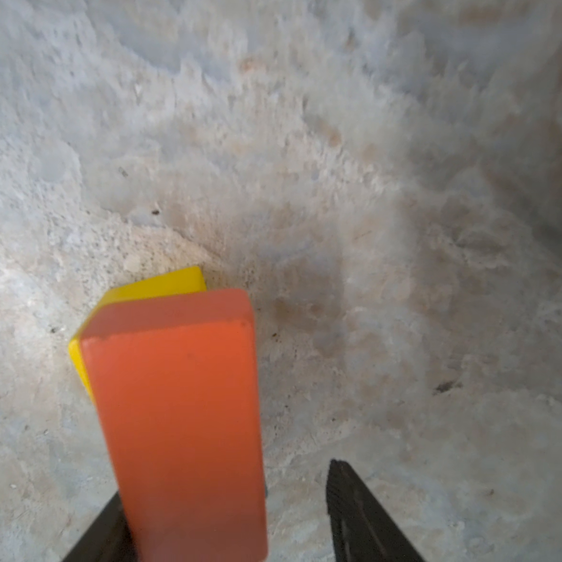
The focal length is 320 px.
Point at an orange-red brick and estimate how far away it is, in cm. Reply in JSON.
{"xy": [180, 410], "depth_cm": 5.8}
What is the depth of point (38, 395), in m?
0.106
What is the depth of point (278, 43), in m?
0.081
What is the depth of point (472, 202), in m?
0.100
